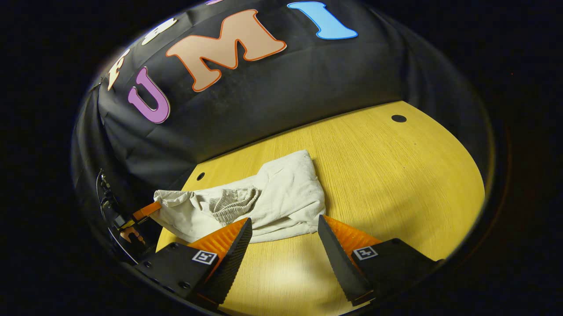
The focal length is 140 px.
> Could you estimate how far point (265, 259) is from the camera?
21.9 cm
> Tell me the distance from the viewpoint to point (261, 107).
47.0 cm
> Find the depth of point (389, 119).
35.1 cm
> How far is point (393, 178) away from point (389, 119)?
26.6 cm
